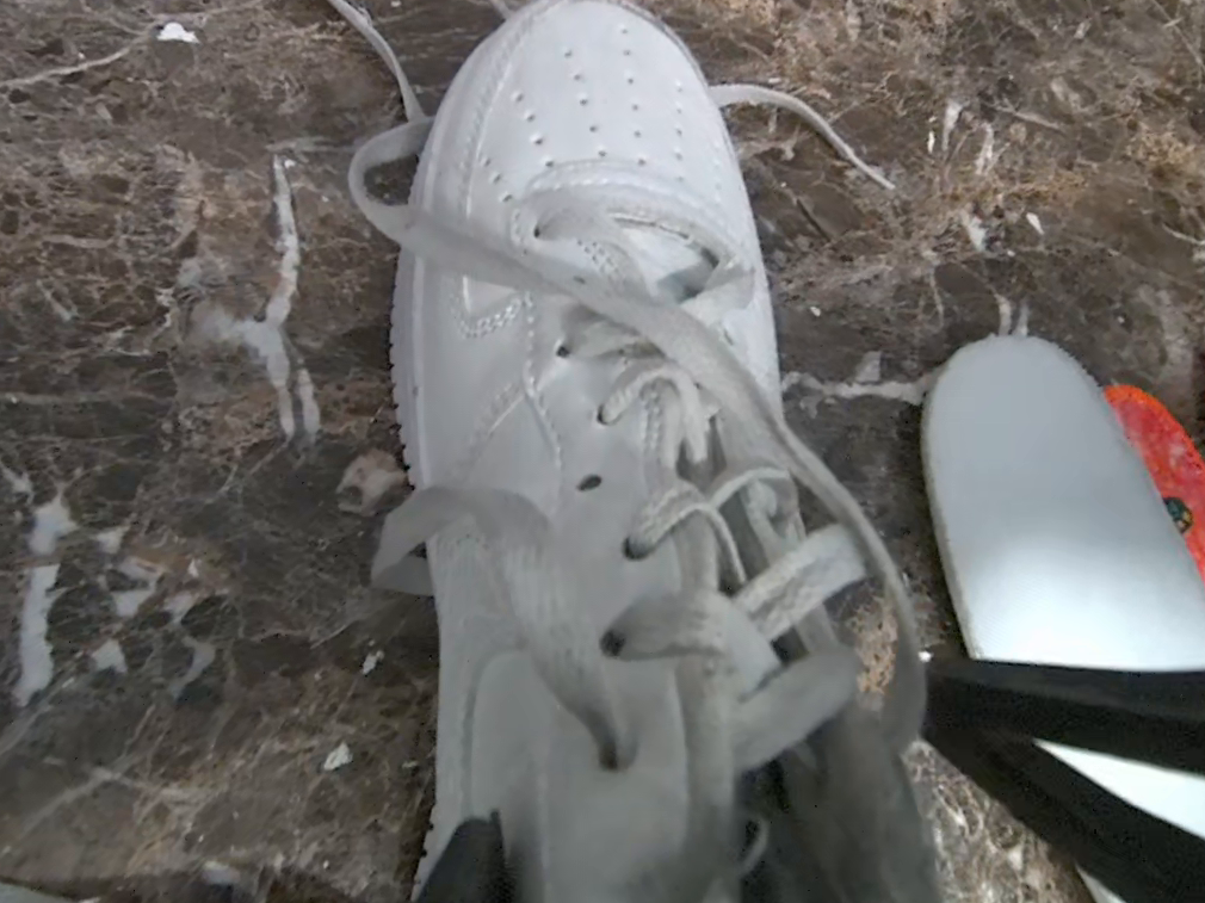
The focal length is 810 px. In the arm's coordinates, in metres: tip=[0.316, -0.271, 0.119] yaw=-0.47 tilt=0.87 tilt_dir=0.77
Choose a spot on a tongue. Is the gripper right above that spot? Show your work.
Tongue: at (652, 816)
Going straight down, the gripper lands at: (612, 846)
Offset right in the image ≈ -0.001 m
Offset up in the image ≈ 0.005 m
Image right, in the arm's axes = (cos(yaw), sin(yaw)) = (cos(-0.47), sin(-0.47)) = (0.892, -0.453)
Image up, in the arm's axes = (-sin(yaw), cos(yaw)) = (0.453, 0.892)
Move = offset right × image right + offset up × image up = -0.001 × (0.892, -0.453) + 0.005 × (0.453, 0.892) = (0.001, 0.005) m
New position = tip + move = (0.316, -0.271) + (0.001, 0.005) = (0.317, -0.266) m
Distance to move = √(0.001² + 0.005²) = 0.005 m
Lined up (within 0.02 m)? 0.005 < 0.02, so yes
